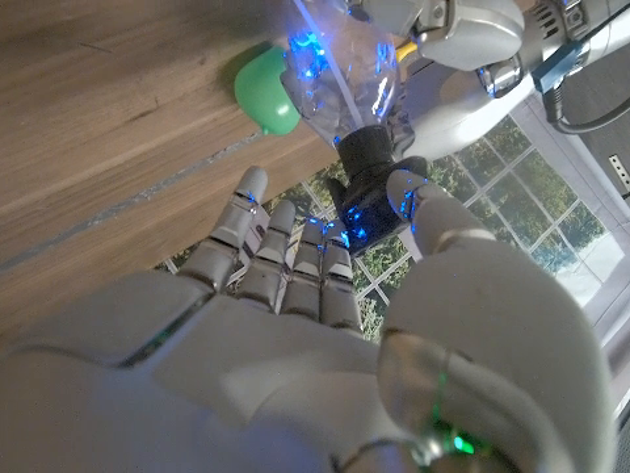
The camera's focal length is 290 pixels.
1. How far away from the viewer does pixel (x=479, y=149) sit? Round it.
Approximately 78 centimetres.
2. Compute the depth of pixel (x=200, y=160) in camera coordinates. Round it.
Approximately 41 centimetres.
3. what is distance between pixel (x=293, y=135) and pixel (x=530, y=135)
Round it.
Approximately 75 centimetres.
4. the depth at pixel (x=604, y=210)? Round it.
Approximately 77 centimetres.
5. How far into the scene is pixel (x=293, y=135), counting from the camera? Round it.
Approximately 50 centimetres.
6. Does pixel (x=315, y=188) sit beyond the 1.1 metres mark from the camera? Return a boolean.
False
